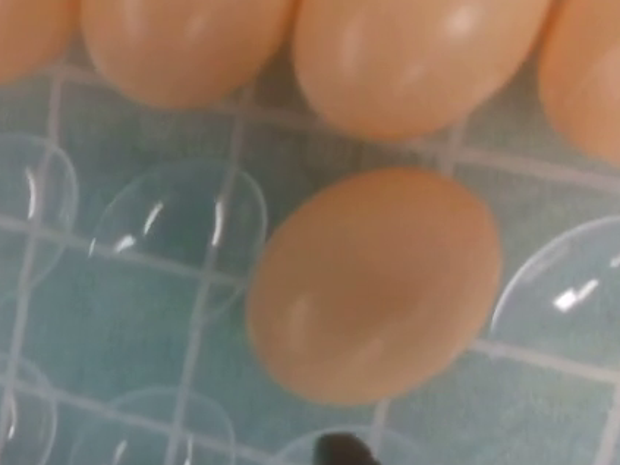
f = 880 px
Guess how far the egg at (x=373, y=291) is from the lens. Roughly 177 mm from the viewpoint.
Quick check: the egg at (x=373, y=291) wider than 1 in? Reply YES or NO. YES
